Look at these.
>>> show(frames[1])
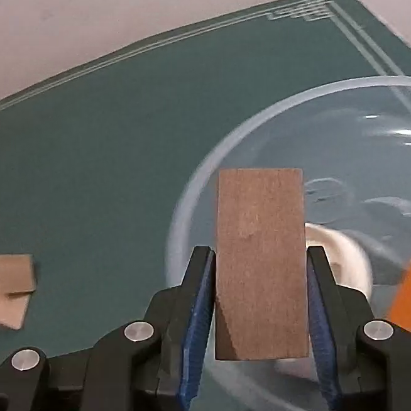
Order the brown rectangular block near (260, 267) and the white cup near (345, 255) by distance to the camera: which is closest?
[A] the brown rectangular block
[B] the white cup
[A]
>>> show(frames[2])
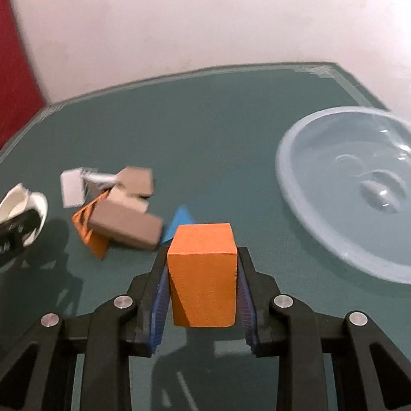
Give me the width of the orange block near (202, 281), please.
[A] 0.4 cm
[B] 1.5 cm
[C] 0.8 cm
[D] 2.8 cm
[D]
